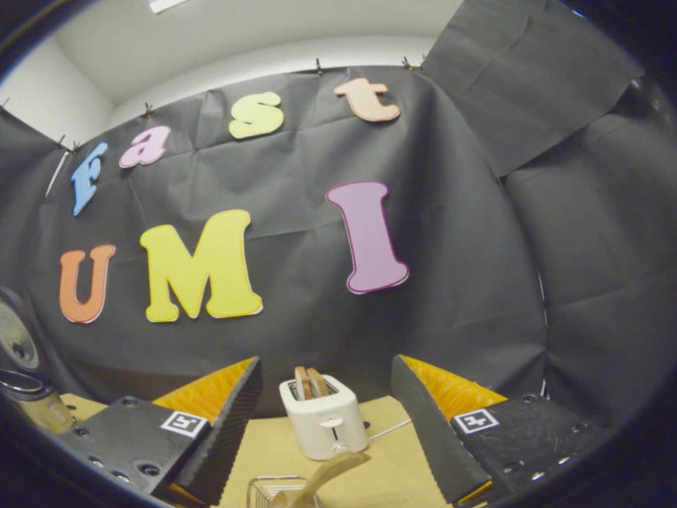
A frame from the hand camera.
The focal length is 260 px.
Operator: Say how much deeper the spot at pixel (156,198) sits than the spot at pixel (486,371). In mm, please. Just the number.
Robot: 155
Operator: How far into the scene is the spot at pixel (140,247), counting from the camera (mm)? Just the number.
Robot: 653
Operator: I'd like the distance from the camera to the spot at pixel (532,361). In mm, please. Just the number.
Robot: 523
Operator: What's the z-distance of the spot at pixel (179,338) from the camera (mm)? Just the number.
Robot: 560
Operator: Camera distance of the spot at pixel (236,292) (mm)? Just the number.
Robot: 604
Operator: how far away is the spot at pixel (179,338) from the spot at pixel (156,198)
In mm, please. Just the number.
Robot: 523
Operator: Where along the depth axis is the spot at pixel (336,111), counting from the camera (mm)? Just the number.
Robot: 819
